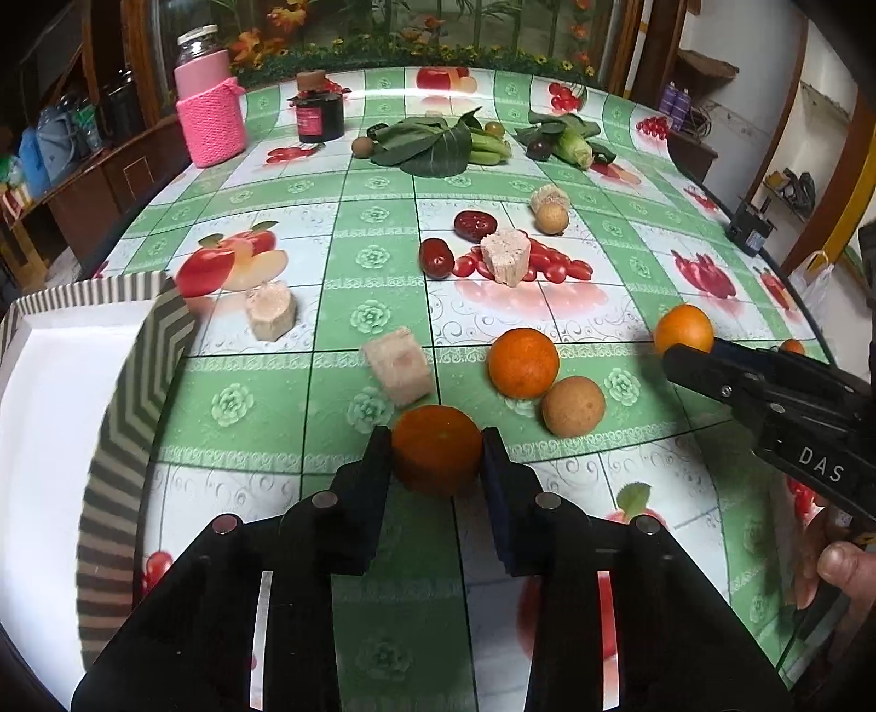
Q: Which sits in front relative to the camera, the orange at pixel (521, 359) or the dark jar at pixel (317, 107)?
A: orange
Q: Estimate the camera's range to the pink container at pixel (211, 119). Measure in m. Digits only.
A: 0.246
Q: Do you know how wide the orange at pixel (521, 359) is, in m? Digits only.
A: 0.031
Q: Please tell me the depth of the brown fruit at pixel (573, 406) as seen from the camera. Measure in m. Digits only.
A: 0.124
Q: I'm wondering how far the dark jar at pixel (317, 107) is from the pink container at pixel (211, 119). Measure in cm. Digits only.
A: 12.8
